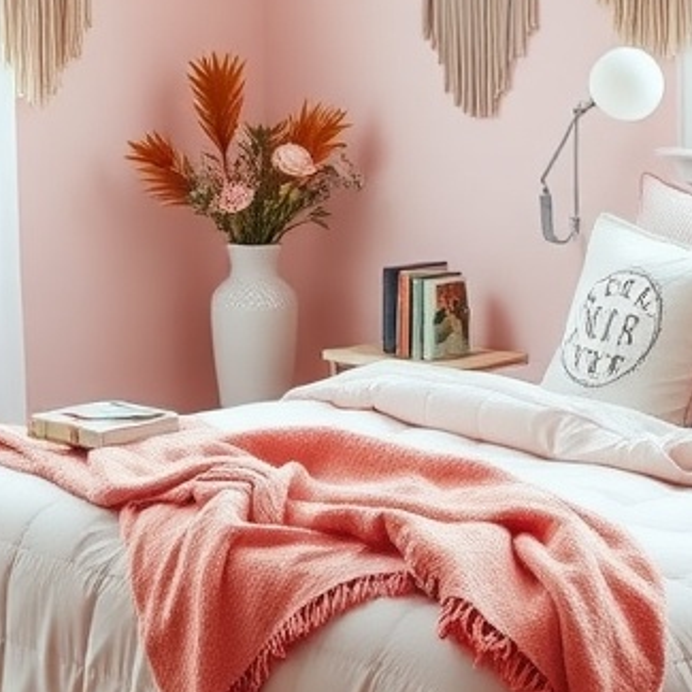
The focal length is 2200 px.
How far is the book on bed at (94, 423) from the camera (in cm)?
370.4
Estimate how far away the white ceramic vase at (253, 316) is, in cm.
521.9
